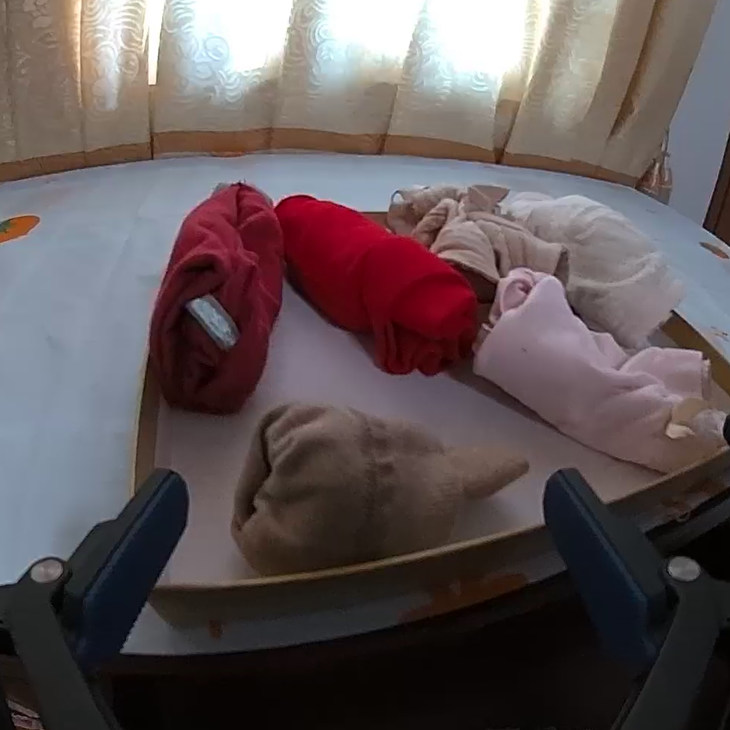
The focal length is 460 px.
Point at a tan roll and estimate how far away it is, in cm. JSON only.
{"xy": [332, 487], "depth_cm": 11.3}
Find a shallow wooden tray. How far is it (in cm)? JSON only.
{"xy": [377, 566], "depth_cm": 11.1}
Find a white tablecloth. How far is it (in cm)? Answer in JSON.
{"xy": [2, 374], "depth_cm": 18.6}
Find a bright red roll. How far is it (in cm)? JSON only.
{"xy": [377, 292], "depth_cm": 19.6}
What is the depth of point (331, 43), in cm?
47.6
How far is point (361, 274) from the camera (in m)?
0.20
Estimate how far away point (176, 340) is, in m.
0.17
